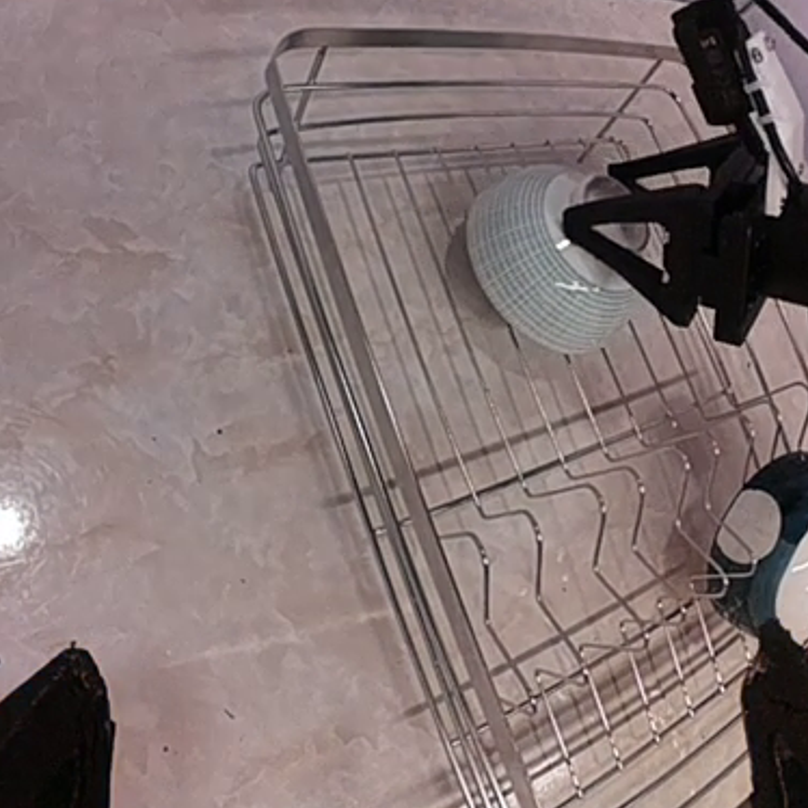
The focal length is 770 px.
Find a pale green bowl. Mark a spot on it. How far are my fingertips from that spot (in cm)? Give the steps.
Where the fingertips would meet: pixel (424, 692), depth ≈ 9.4 cm
Pale green bowl: pixel (541, 258), depth ≈ 37.8 cm
Forward = object depth − fingertip depth = 37.8 − 9.4 = 28.4 cm
Right of the fingertips ≈ 6.2 cm
Down from the fingertips ≈ -7.9 cm
Distance = √(forward² + right² + down²) = √(28.4² + 6.2² + (-7.9)²) = 30.1 cm
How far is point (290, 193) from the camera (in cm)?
41.3
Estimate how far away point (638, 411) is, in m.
0.47
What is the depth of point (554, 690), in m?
0.38
